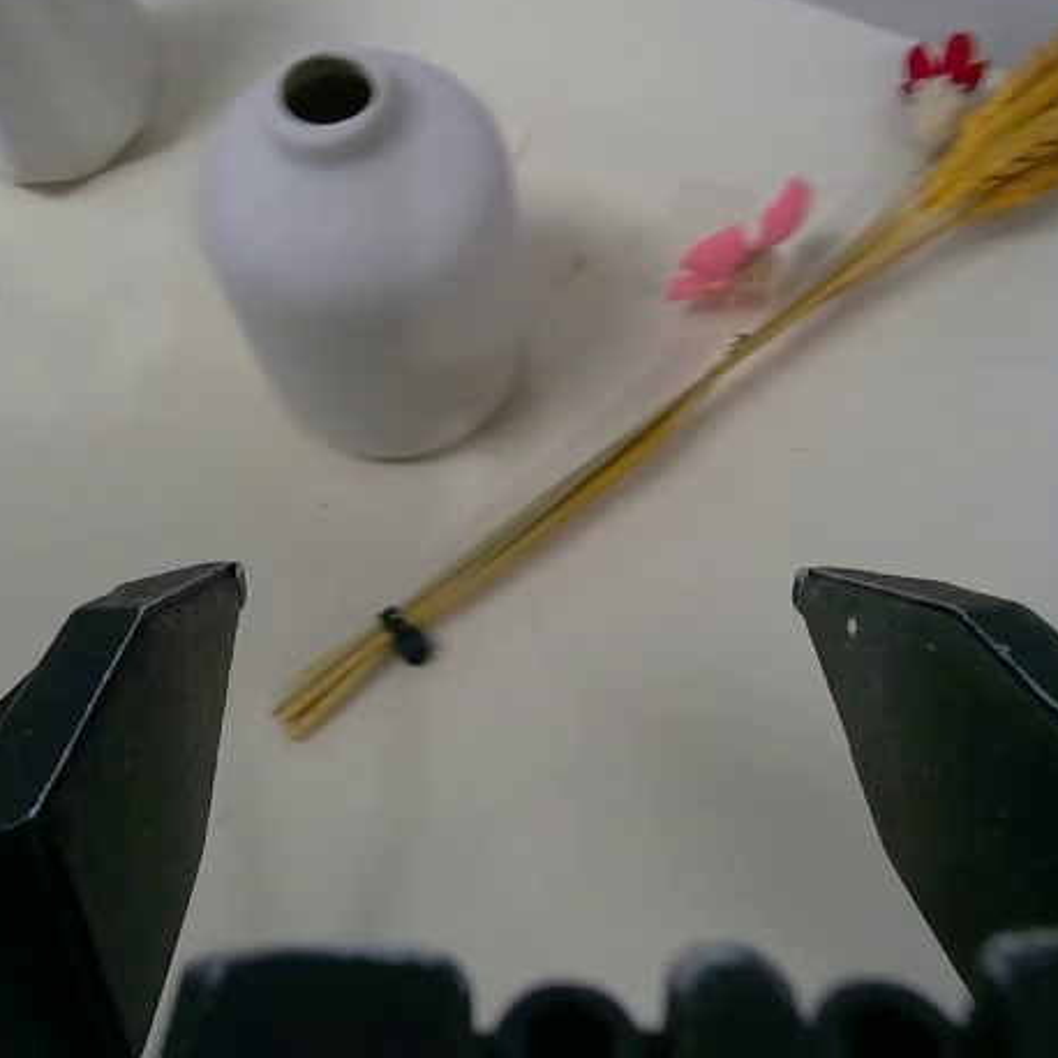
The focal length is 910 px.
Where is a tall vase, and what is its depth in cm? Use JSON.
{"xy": [356, 185], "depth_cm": 17.8}
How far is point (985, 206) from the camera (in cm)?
26.0
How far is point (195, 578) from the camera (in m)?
0.090
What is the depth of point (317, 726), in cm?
22.6
